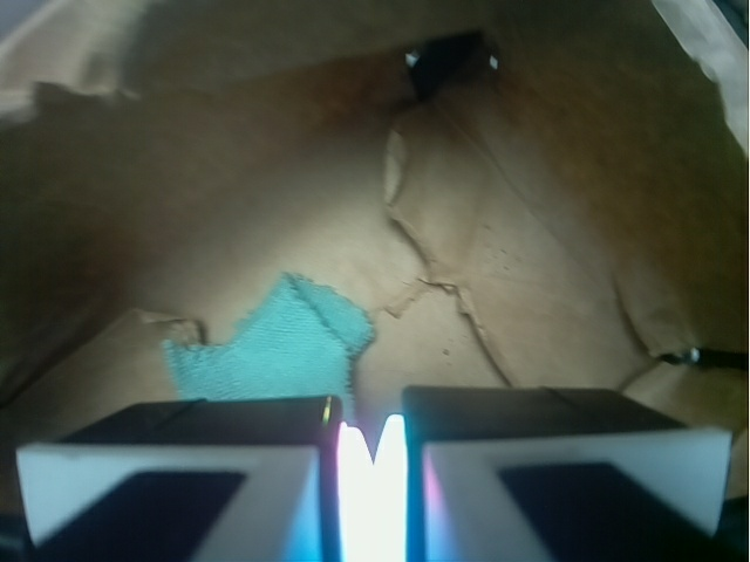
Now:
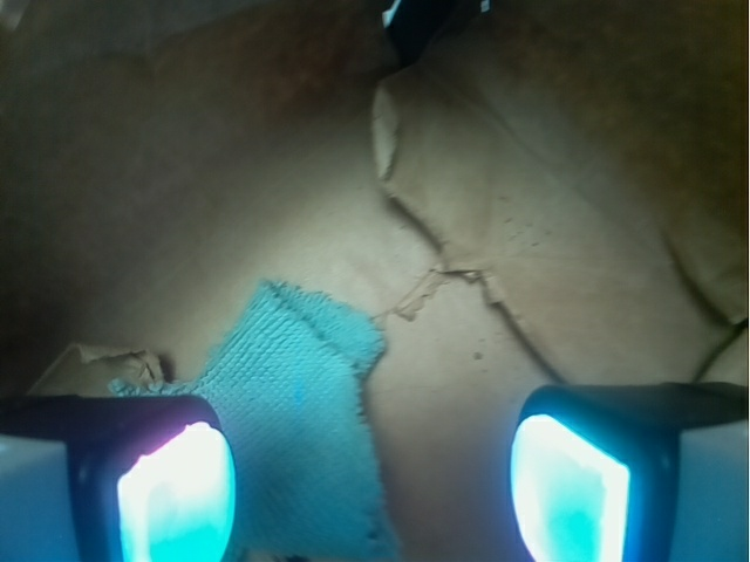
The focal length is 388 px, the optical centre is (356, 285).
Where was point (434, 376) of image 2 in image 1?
[409, 363]
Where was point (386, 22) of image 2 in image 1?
[408, 65]
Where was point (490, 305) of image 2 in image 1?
[461, 313]
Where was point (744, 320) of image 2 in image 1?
[662, 355]
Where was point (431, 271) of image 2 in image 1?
[418, 280]
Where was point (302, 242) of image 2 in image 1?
[318, 244]
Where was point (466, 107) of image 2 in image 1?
[467, 144]
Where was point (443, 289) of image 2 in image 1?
[426, 296]
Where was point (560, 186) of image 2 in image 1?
[534, 223]
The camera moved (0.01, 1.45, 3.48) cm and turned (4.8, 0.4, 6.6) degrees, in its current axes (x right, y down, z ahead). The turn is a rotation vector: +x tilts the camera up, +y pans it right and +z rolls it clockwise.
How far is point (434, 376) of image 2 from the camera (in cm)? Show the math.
In image 1: (409, 363)
Lens distortion: small
Corrected for the turn = (409, 363) rotated by (-4.8, -0.4, -6.6) degrees = (418, 391)
Disparity in x = 418 - 434 = -16 px
Pixels from centre = 418 - 356 = 62 px
Depth = (focal length × move right - pixels from centre × move ahead) / disparity = (388 × 0.01 - 62 × 3.48) / (-16) = (3.88 - 215.76) / (-16) = -211.88 / (-16) = 13.2 cm
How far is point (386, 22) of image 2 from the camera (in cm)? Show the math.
In image 1: (408, 65)
Lens distortion: too large to triangulate
Depth by eye ≈ 14.2 cm
